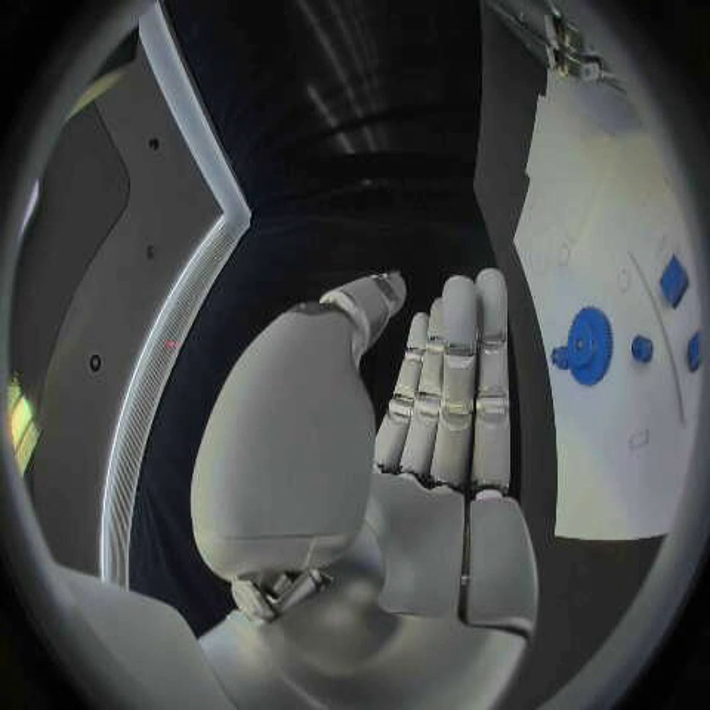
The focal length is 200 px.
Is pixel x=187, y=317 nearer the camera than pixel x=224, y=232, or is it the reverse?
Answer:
pixel x=187, y=317
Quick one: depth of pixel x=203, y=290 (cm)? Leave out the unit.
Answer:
129
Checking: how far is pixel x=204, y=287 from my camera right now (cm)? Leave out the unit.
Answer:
130
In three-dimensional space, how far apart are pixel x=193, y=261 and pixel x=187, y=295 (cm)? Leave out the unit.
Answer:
25
